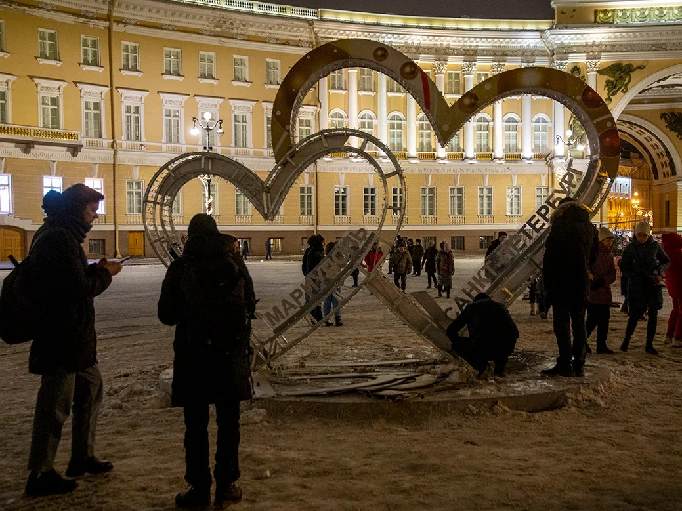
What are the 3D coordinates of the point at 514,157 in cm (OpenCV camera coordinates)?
(1182, -671, 4574)

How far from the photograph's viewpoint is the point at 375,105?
1779 inches

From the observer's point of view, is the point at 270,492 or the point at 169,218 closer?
the point at 270,492

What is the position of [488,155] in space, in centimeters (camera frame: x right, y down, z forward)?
(1006, -684, 4572)

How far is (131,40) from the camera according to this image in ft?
128

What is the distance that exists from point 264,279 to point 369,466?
19214 mm

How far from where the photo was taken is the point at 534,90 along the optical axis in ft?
26.3

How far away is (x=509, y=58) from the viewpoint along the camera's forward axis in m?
45.1

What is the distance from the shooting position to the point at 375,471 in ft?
16.1

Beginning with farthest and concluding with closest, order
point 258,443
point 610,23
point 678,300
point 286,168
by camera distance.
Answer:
point 610,23
point 678,300
point 286,168
point 258,443

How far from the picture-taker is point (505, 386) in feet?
22.6

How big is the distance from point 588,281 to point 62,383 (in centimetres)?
525

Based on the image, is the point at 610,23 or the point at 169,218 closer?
the point at 169,218

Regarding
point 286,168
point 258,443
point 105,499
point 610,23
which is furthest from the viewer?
point 610,23

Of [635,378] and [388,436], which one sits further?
[635,378]

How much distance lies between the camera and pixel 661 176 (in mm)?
58181

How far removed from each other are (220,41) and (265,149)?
697 cm

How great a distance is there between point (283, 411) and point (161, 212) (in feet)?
9.16

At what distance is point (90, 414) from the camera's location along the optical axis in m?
4.90

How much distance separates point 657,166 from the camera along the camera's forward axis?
58.8 metres

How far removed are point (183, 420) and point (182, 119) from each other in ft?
119

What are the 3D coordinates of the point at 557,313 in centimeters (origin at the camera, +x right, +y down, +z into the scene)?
(234, 63, 724)

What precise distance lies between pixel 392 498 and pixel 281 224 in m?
38.8
